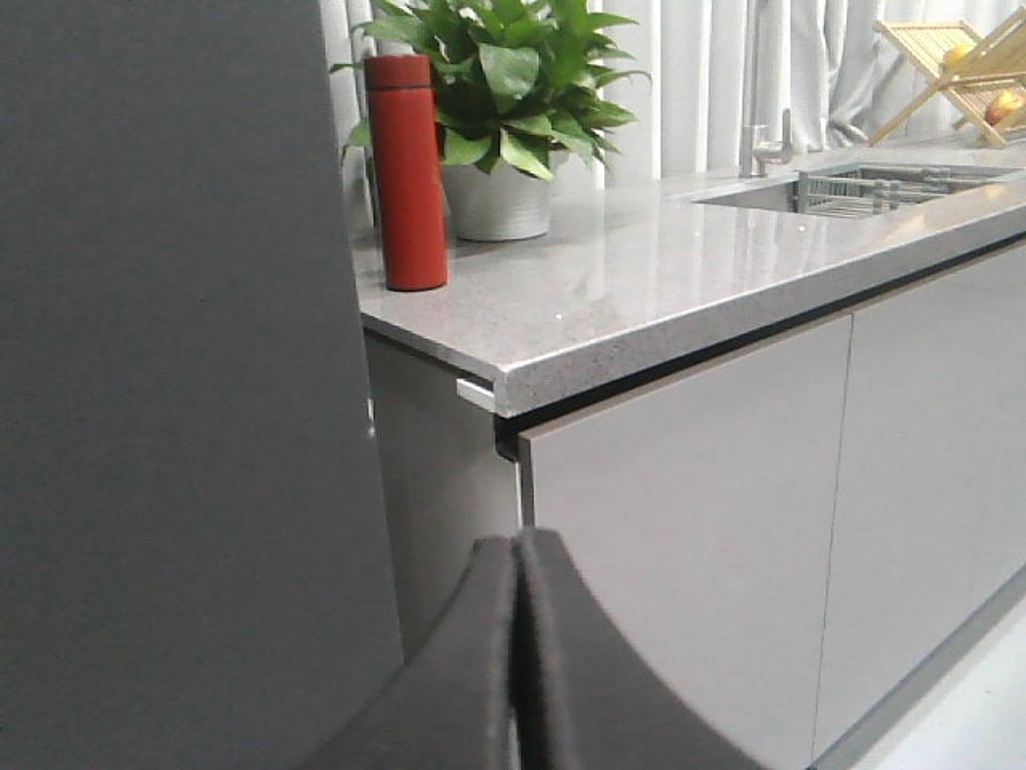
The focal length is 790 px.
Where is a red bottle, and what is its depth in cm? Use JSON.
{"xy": [406, 169], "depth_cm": 83.6}
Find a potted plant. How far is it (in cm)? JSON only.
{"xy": [505, 97], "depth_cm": 100.4}
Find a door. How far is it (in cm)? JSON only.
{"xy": [177, 385], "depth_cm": 40.0}
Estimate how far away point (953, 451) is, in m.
1.207
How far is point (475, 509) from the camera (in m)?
0.761
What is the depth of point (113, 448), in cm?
38.6
